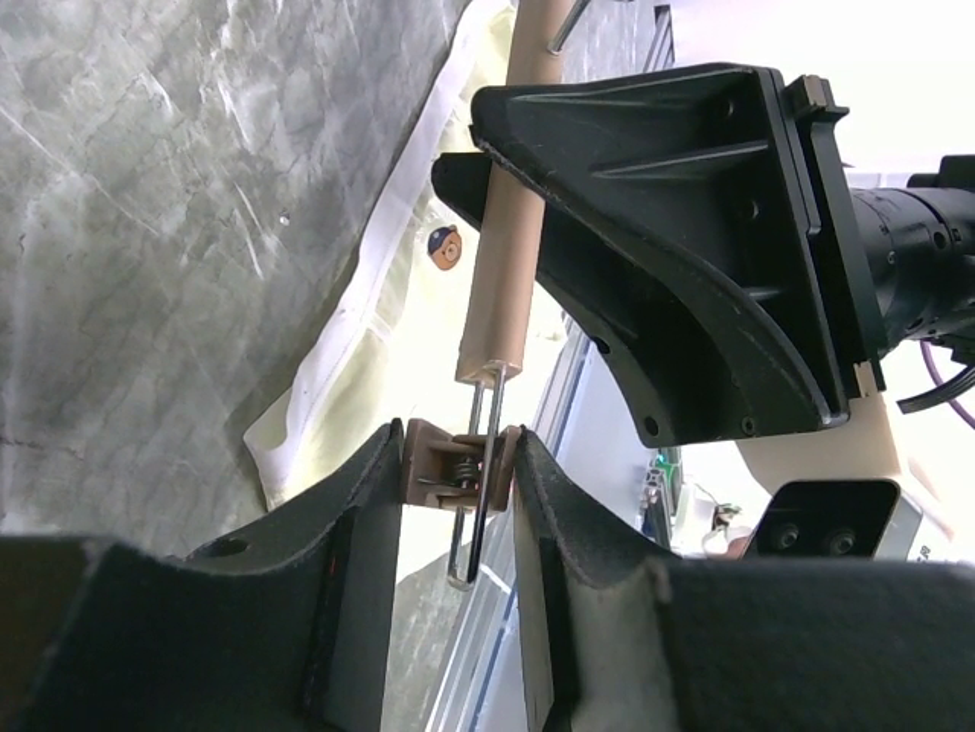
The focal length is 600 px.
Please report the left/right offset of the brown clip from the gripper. 2 mm to the left
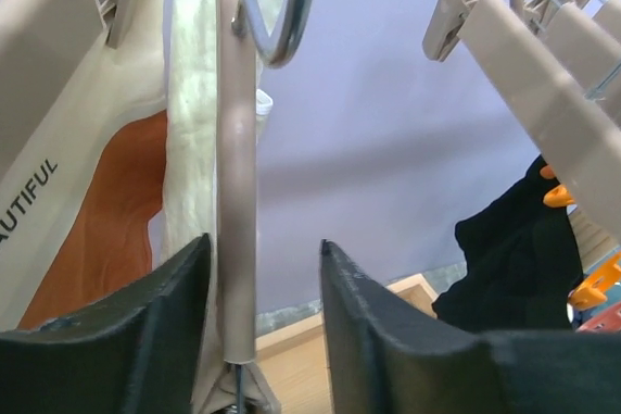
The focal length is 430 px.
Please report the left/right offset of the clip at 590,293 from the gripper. 246 mm to the right
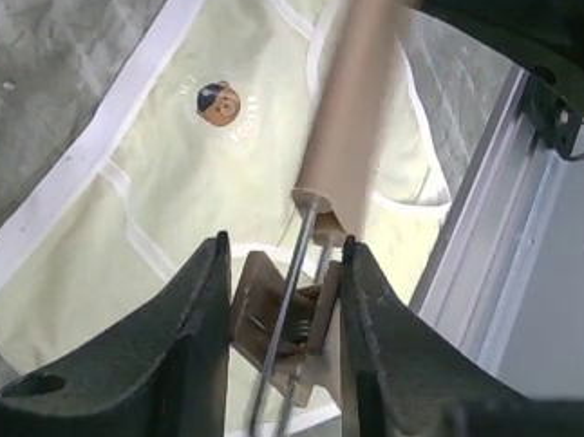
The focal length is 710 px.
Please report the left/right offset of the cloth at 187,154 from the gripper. 58 mm to the left
